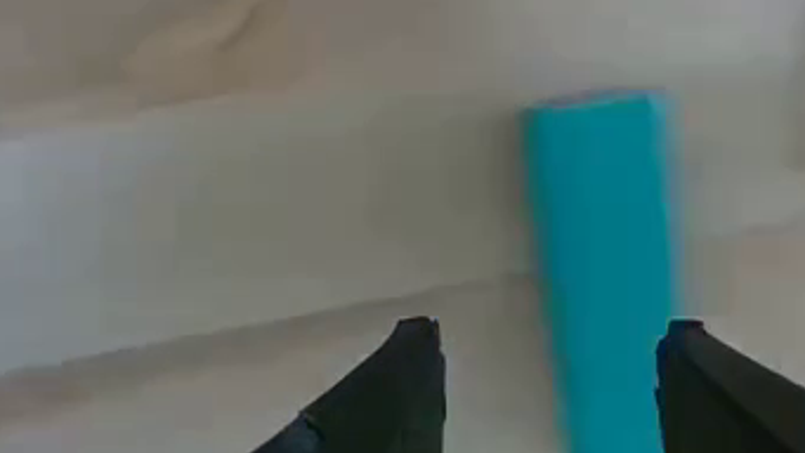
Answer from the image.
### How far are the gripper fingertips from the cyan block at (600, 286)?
It measures 1.5 inches.

